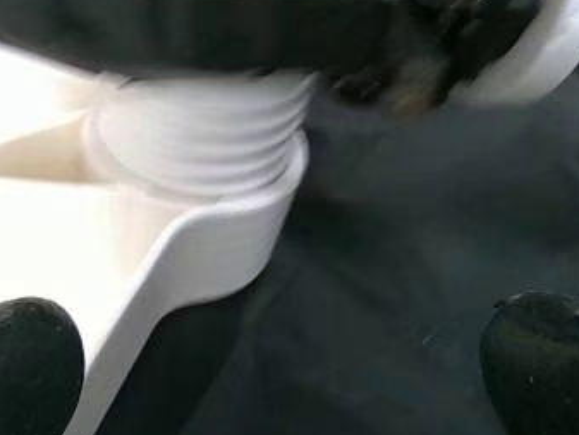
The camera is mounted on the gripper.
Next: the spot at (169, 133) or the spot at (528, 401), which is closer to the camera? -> the spot at (528, 401)
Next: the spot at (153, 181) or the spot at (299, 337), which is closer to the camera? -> the spot at (153, 181)
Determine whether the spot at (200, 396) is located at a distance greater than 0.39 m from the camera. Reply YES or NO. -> NO
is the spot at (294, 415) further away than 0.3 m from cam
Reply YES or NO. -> NO
